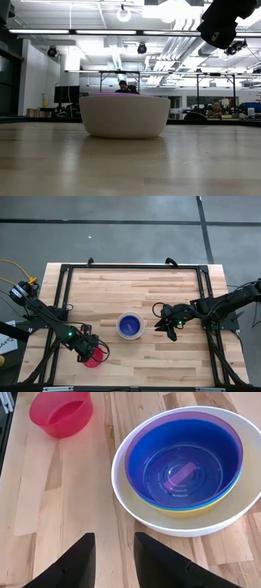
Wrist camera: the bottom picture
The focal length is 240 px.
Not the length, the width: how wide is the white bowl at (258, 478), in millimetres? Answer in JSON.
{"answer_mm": 155}

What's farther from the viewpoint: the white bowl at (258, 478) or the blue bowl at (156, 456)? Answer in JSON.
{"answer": "blue bowl"}

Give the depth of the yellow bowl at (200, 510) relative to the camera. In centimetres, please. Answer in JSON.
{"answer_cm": 22.0}

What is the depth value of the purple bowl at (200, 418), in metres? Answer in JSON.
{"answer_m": 0.268}

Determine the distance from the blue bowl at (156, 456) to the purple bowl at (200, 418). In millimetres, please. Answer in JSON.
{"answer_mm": 64}

